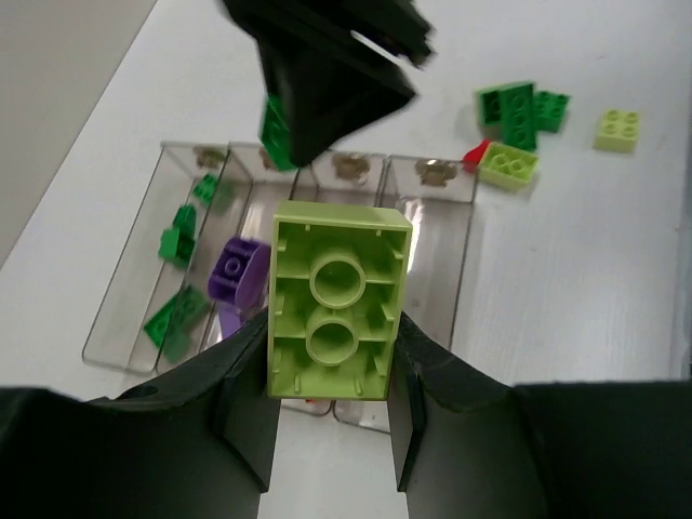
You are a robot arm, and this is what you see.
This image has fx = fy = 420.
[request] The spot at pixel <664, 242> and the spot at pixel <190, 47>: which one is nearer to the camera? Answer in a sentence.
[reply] Comparing the spot at pixel <664, 242> with the spot at pixel <190, 47>, the nearer to the camera is the spot at pixel <664, 242>.
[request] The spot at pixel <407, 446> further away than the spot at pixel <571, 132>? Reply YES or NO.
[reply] NO
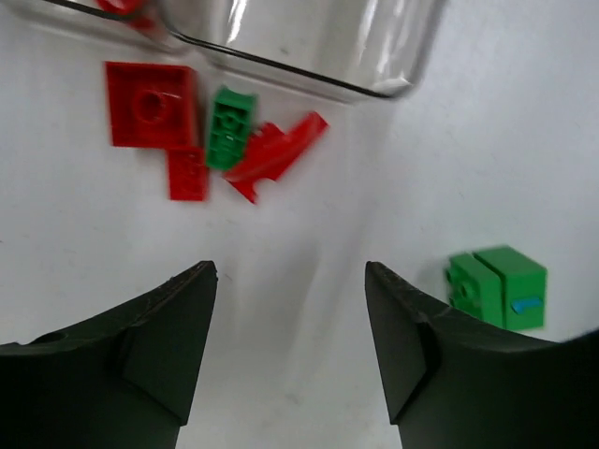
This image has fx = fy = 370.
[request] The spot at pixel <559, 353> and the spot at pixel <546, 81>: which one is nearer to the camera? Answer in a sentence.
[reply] Comparing the spot at pixel <559, 353> with the spot at pixel <546, 81>, the nearer to the camera is the spot at pixel <559, 353>.
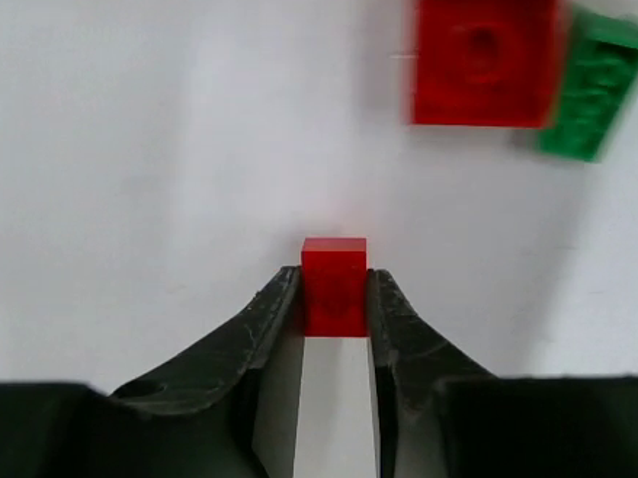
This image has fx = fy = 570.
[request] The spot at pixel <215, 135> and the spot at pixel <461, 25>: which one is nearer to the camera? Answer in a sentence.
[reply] Comparing the spot at pixel <215, 135> with the spot at pixel <461, 25>, the nearer to the camera is the spot at pixel <461, 25>.
